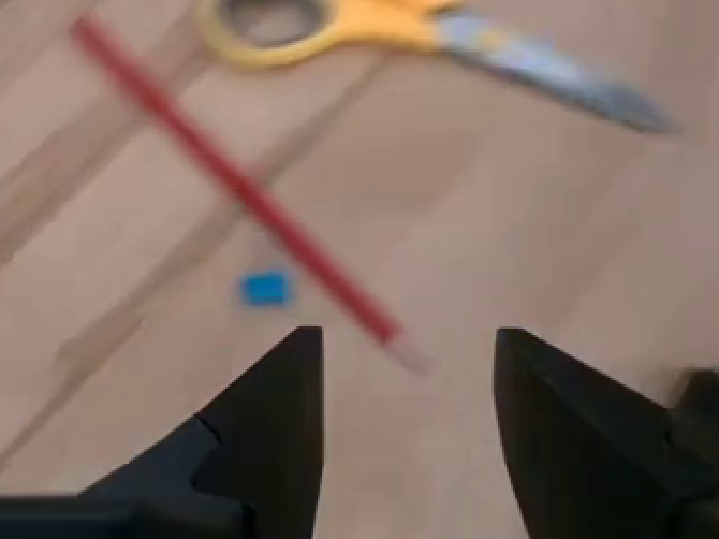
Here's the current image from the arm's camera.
(1) In relation to the yellow-handled scissors at [378, 5], is the tiny blue scrap at [265, 288] right or left in the image?
Solution: left
(2) Assuming the yellow-handled scissors at [378, 5] stays put, should the tiny blue scrap at [265, 288] be carried down or up in the picture to reach it?
Solution: up
